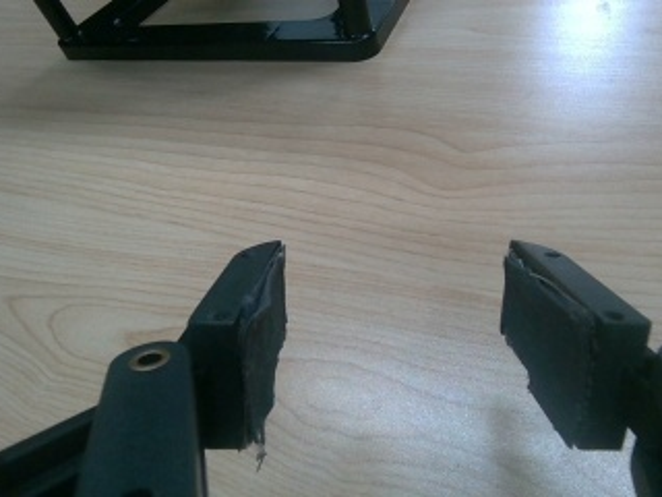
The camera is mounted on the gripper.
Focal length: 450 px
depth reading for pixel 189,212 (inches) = 8.5
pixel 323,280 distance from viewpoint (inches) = 6.9
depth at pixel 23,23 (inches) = 17.8
